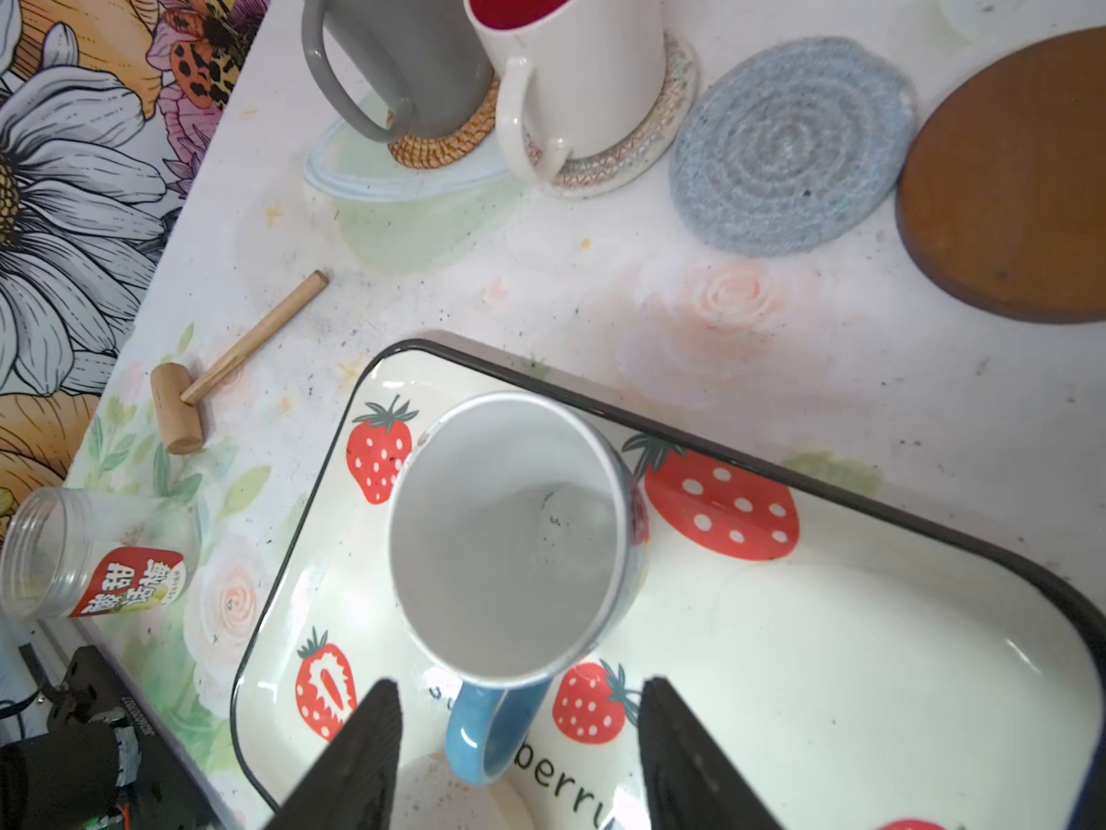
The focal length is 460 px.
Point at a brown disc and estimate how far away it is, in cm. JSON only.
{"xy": [1046, 191], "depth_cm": 17.8}
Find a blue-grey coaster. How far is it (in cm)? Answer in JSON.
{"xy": [792, 142], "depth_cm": 22.6}
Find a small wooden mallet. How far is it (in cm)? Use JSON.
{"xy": [180, 393], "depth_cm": 38.2}
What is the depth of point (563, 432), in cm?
15.3
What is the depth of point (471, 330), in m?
0.29
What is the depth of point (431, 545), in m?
0.17
